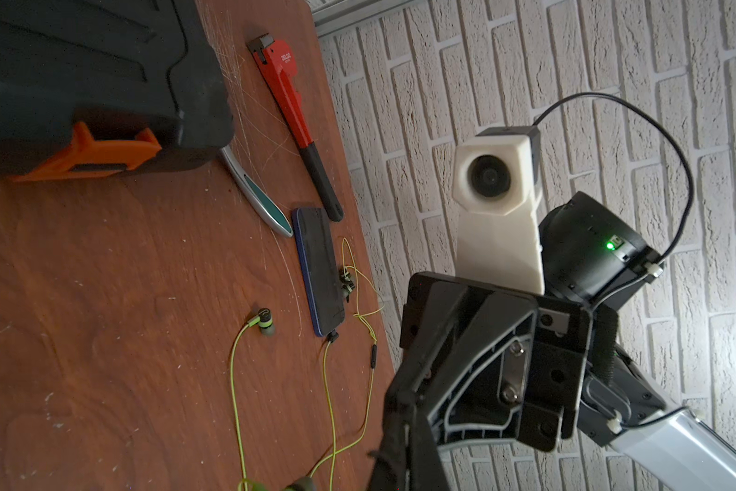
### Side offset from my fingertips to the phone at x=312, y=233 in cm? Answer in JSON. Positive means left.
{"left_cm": 11.5}

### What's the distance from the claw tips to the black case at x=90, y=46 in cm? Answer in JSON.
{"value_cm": 17.2}

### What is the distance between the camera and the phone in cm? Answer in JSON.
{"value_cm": 37.1}

